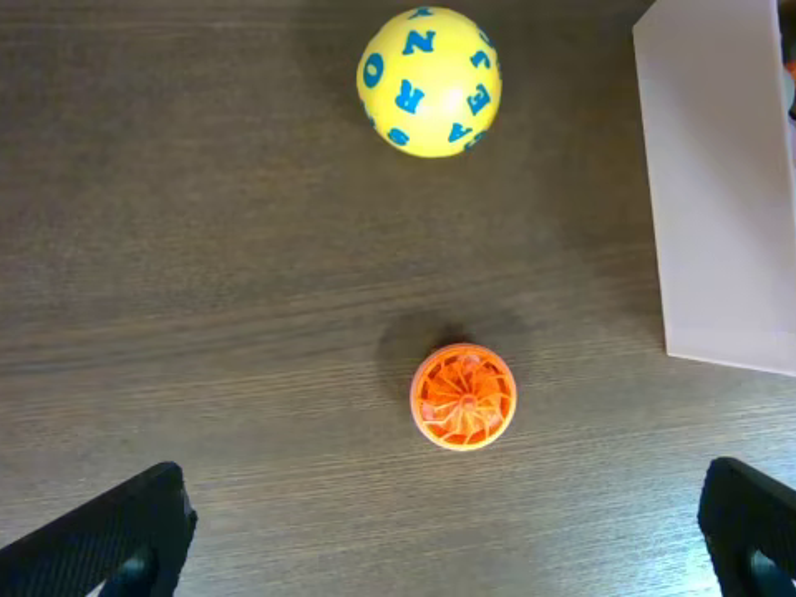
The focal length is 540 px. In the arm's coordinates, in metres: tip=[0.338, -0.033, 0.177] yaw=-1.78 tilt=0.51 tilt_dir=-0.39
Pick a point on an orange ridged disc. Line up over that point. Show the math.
Orange ridged disc: at (461, 397)
Going straight down, the gripper lands at: (414, 385)
Error right in the image ≈ 0.022 m
Error up in the image ≈ -0.004 m
Image right, in the arm's axes = (cos(yaw), sin(yaw)) = (cos(-1.78), sin(-1.78)) = (-0.208, -0.978)
Image up, in the arm's axes = (-sin(yaw), cos(yaw)) = (0.978, -0.208)
Move = error right · image right + error up · image up = 0.022 · (-0.208, -0.978) + (-0.004) · (0.978, -0.208) = (-0.008, -0.021) m
Goal = tip + move = (0.338, -0.033) + (-0.008, -0.021) = (0.330, -0.054) m
Distance to move = √((-0.008)² + (-0.021)²) = 0.022 m
Already lined up (within 0.02 m)? 0.022 ≥ 0.02, so no
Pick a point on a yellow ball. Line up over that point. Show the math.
Yellow ball: at (428, 68)
Going straight down, the gripper lands at: (414, 385)
Error right in the image ≈ 0.003 m
Error up in the image ≈ 0.137 m
Image right, in the arm's axes = (cos(yaw), sin(yaw)) = (cos(-1.78), sin(-1.78)) = (-0.208, -0.978)
Image up, in the arm's axes = (-sin(yaw), cos(yaw)) = (0.978, -0.208)
Move = error right · image right + error up · image up = 0.003 · (-0.208, -0.978) + 0.137 · (0.978, -0.208) = (0.133, -0.031) m
Goal = tip + move = (0.338, -0.033) + (0.133, -0.031) = (0.471, -0.064) m
Distance to move = √(0.133² + (-0.031)²) = 0.137 m
Already lined up (within 0.02 m)? 0.137 ≥ 0.02, so no
